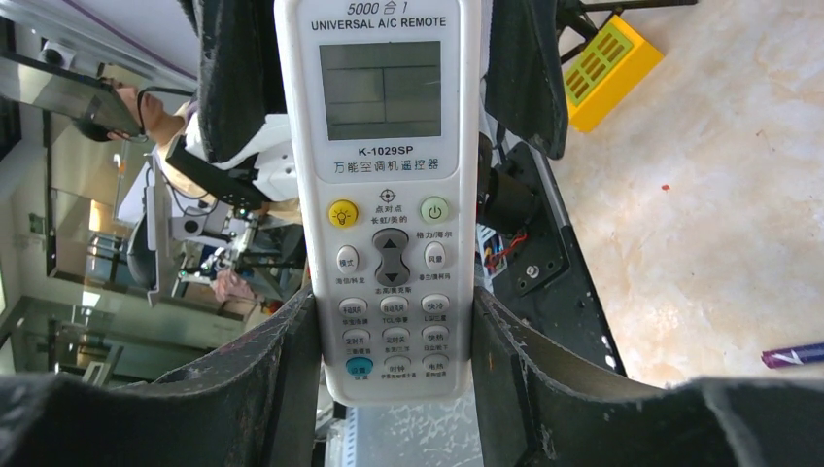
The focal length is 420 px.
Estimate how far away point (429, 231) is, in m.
0.117
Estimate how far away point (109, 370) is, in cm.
453.5
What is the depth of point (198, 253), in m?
3.344
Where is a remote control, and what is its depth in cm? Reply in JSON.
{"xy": [382, 57], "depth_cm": 9.9}
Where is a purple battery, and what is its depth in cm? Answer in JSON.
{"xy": [776, 359], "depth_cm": 24.3}
